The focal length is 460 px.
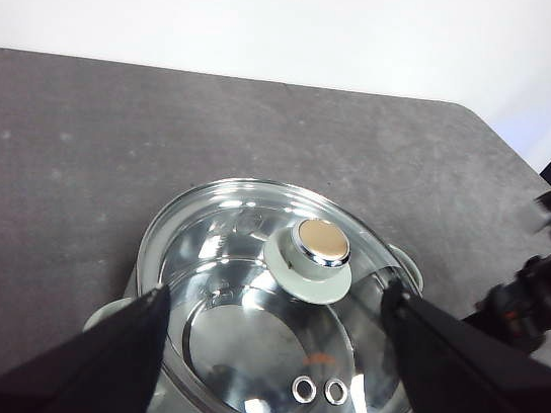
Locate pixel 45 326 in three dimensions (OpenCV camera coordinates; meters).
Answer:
(-0.202, 0.105, 0.406)

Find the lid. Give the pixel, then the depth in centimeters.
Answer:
(270,311), 45.9 centimeters

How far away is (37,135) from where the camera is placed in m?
0.570

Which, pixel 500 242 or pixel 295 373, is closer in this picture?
pixel 295 373

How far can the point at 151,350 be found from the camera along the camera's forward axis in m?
0.113

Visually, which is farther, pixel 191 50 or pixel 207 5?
pixel 191 50

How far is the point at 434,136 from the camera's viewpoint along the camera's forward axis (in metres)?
0.983

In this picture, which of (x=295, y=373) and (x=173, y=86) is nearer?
(x=295, y=373)

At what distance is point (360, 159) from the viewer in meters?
0.806

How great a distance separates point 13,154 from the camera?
21.05 inches

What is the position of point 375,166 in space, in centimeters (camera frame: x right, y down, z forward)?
(17.5, -7.0, 80.4)

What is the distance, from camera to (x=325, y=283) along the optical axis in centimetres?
32.2

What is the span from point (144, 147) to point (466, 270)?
0.497m

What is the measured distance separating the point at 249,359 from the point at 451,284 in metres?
0.357

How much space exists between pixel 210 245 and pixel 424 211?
1.524ft

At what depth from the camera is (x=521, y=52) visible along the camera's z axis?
110.6 cm

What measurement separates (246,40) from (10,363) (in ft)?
2.030

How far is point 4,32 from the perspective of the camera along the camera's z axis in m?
0.645
